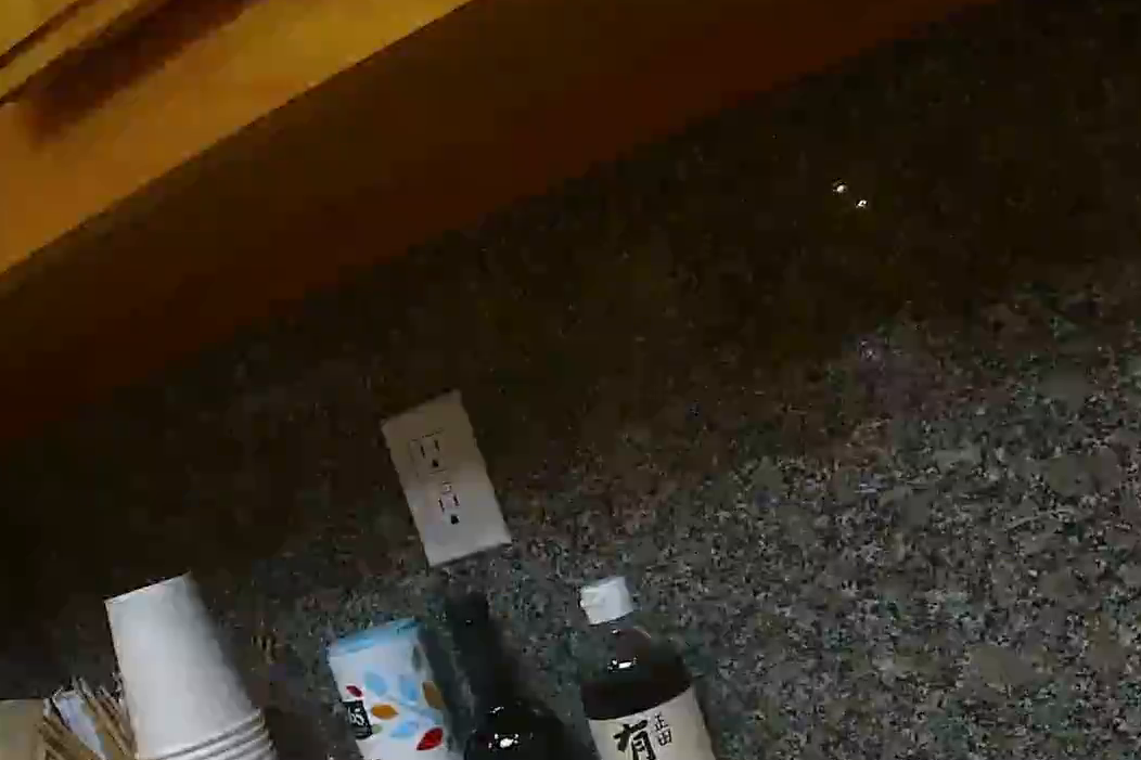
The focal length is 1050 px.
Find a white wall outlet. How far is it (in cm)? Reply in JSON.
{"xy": [437, 459], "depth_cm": 73.6}
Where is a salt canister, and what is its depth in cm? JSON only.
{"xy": [389, 690], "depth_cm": 70.2}
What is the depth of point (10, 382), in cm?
68.8
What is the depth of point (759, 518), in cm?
66.2
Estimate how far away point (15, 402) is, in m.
0.754
